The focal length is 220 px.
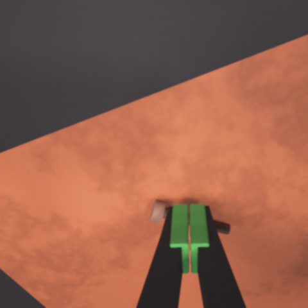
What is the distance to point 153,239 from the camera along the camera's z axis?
0.439 ft

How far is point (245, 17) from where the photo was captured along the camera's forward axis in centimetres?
7.8

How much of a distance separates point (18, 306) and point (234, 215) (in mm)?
173

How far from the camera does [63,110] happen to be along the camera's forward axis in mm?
103

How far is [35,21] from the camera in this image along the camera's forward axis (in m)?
0.088

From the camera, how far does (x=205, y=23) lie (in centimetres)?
8.0

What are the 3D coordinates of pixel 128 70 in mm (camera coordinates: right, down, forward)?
(-10, -33, 92)

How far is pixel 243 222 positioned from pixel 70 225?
0.324 ft

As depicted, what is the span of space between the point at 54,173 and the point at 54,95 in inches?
1.55

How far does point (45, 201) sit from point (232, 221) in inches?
4.00

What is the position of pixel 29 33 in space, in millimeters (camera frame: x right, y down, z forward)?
(-45, -45, 90)

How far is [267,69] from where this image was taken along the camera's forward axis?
0.084 m

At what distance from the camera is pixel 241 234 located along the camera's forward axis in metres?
0.125

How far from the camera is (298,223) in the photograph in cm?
11.8

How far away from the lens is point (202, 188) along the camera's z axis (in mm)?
113

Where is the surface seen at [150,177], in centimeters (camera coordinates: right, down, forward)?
(-0.1, 1.2, 11.4)
